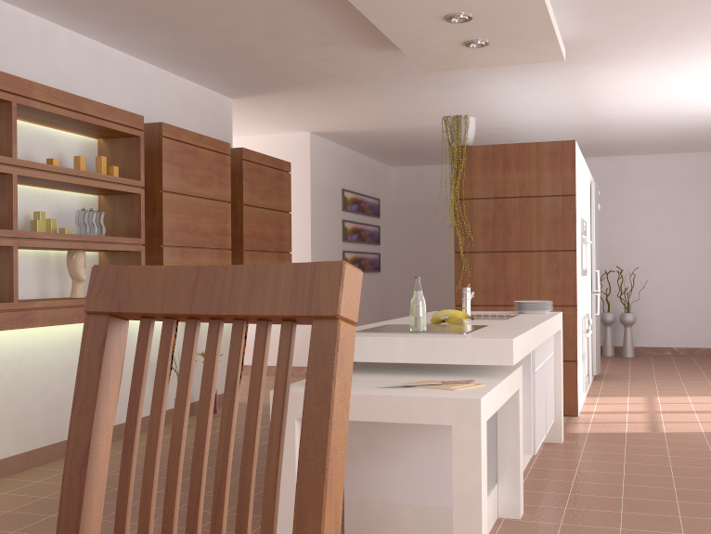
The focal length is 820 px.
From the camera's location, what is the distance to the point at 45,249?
442 centimetres

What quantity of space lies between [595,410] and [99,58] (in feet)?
14.0

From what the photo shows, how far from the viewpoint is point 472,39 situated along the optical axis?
462 centimetres

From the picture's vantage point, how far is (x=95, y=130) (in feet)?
15.4

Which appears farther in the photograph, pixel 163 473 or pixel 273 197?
pixel 273 197

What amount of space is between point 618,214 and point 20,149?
7.80m

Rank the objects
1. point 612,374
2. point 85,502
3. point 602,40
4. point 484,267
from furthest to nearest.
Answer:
point 612,374, point 484,267, point 602,40, point 85,502

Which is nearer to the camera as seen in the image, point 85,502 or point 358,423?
point 85,502

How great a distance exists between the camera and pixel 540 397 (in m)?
4.24

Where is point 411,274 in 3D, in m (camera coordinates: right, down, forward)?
(0.77, 0.10, 11.18)

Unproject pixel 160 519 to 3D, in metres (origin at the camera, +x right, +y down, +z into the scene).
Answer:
(-0.84, 1.08, 3.55)

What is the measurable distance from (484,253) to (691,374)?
338cm

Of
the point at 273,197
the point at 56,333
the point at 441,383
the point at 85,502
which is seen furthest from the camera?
the point at 273,197

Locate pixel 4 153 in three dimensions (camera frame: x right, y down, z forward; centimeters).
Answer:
(-166, -54, 394)

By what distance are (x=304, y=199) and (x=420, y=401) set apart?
5928 millimetres

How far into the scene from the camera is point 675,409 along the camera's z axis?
617 cm

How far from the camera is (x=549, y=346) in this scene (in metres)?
4.67

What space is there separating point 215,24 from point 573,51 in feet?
7.62

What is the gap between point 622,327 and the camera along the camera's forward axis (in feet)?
33.8

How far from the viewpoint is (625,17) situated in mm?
4667

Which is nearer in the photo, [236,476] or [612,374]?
[236,476]

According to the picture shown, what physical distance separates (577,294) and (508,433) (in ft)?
8.96

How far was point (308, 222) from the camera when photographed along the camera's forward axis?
844 cm
